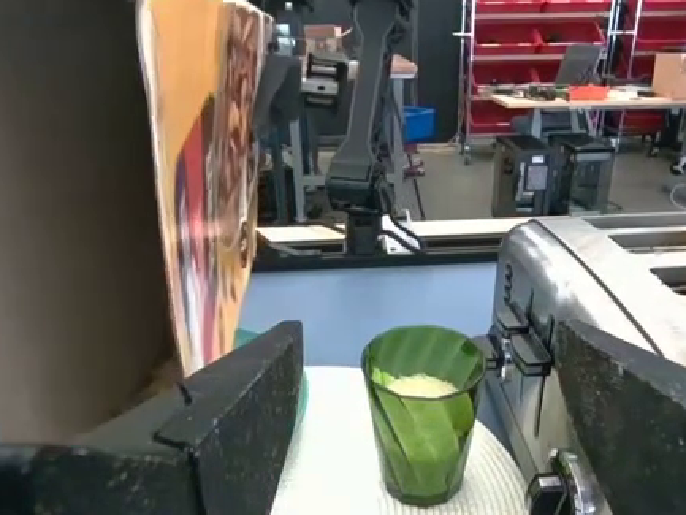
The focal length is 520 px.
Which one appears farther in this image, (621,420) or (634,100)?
(634,100)

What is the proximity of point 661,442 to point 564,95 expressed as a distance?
3.271 m

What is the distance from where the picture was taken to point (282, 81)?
0.406 metres

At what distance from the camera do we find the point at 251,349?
90 millimetres

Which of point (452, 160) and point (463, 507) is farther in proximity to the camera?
point (452, 160)

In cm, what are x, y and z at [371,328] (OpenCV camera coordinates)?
(3.4, 8.4, 60.4)

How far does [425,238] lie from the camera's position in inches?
31.90

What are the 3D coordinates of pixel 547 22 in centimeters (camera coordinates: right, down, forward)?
(159.5, -183.1, 385.7)

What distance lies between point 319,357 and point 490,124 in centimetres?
425.3

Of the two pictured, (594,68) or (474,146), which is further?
(474,146)

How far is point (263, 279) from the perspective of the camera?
0.740 metres

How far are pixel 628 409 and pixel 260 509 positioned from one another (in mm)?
60

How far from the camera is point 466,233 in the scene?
811 millimetres

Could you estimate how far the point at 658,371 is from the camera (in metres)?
0.075

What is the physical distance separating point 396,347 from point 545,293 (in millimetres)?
123

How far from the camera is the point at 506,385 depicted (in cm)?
42.5

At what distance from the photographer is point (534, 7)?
12.522ft

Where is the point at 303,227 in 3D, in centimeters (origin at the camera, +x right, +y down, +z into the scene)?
(-6.8, -5.3, 90.8)

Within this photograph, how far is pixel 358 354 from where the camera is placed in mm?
560

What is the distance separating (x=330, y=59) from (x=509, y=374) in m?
0.300

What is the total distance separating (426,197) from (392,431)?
335.1 cm

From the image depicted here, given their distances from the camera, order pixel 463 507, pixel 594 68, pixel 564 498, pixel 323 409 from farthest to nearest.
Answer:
pixel 594 68, pixel 323 409, pixel 463 507, pixel 564 498

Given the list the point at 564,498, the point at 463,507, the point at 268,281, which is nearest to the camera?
the point at 564,498
